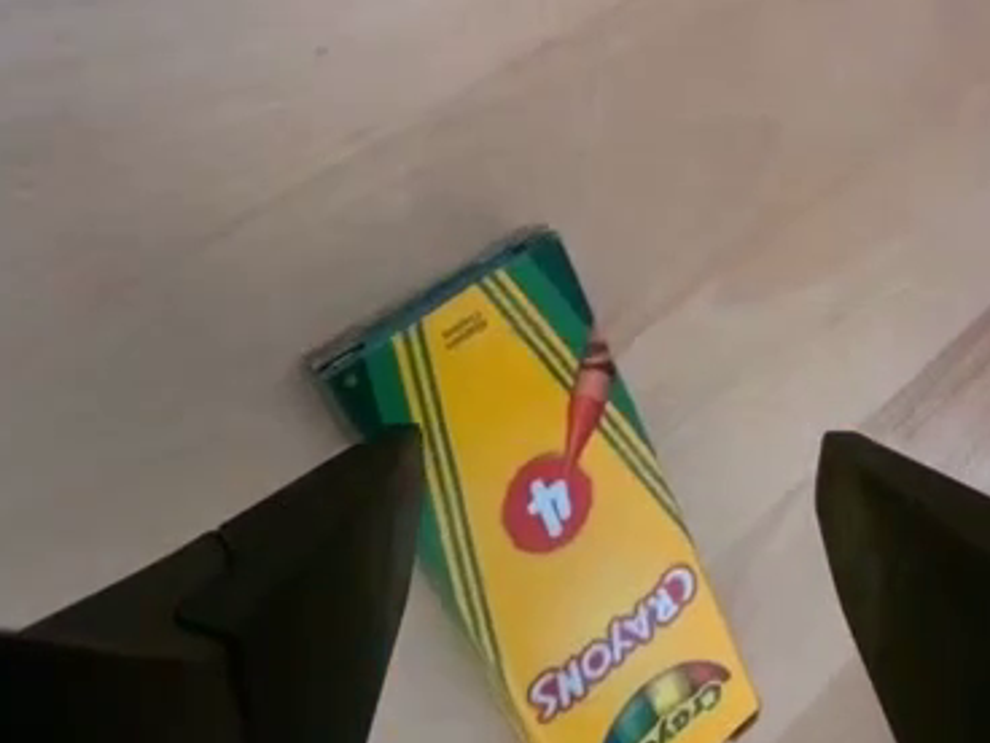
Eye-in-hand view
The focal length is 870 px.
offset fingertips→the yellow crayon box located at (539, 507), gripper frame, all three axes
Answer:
0.4 inches left, 0.6 inches down and 0.6 inches forward
